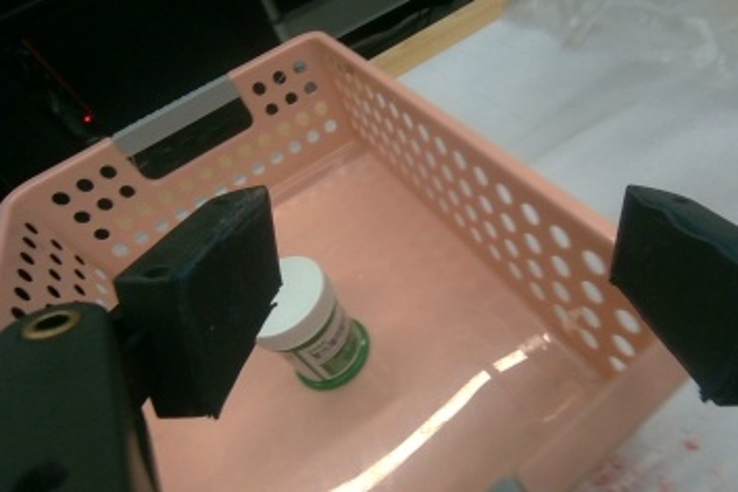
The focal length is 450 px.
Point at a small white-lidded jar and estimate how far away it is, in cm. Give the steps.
Position in the image: (311, 330)
Opposite edges: (283, 357), (335, 297)
Size in the image = sqrt((335 - 283)^2 + (357 - 297)^2) = 79 px
True size: about 3.3 cm
Depth = focal length * true size / size in the image = 450 * 3.3 / 79 = 18.8 cm
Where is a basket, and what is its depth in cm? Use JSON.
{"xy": [520, 372], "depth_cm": 19.4}
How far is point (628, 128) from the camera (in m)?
0.28
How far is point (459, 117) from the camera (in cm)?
33.0
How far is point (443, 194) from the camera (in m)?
0.24
